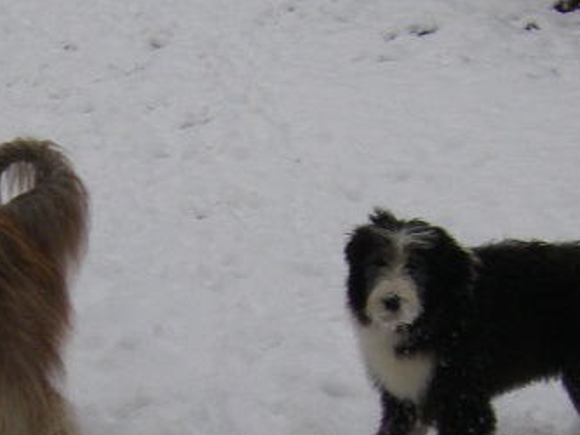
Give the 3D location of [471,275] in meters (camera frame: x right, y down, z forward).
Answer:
(0.59, 0.19, 3.49)

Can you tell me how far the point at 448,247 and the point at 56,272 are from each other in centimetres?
135

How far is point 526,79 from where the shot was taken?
7.32m

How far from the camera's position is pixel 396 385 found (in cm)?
352

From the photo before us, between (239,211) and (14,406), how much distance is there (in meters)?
2.41

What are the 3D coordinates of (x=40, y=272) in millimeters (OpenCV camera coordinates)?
(-867, 190, 3562)

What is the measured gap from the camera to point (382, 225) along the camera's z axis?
3532 mm

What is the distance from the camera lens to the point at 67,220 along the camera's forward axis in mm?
3709

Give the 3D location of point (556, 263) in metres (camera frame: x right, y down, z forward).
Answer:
(0.87, 0.16, 3.56)

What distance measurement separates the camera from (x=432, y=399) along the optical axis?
11.6ft

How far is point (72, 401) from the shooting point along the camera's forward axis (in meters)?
4.01

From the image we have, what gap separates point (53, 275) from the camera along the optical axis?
3.61 metres

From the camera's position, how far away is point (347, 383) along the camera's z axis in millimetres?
4259

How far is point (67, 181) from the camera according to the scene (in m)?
3.77
